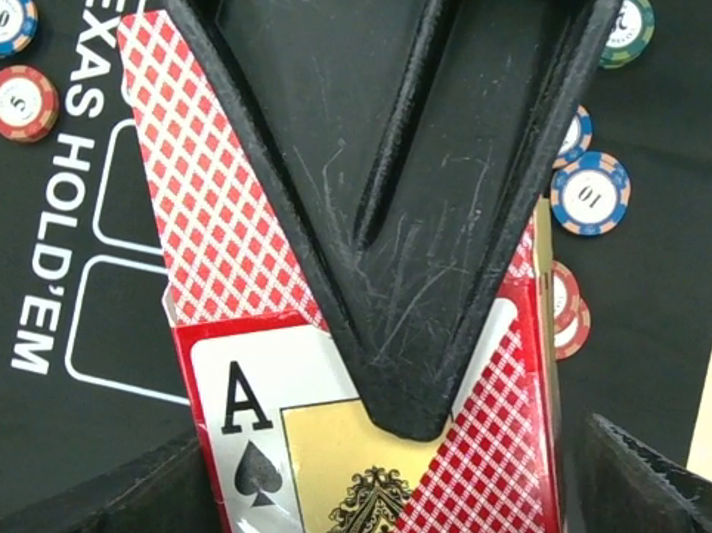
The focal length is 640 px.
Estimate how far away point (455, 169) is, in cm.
9.8
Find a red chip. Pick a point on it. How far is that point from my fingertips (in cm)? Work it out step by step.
Where the fingertips would meet: at (409, 427), depth ≈ 14.8 cm
Red chip: at (22, 99), depth ≈ 34.6 cm
Ahead = object depth − fingertip depth = 34.6 − 14.8 = 19.8 cm
Right of the fingertips ≈ -22.5 cm
Down from the fingertips ≈ -14.8 cm
Straight-line distance = √(ahead² + right² + down²) = √(19.8² + (-22.5)² + (-14.8)²) = 33.4 cm
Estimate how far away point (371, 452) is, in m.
0.113
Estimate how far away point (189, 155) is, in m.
0.103
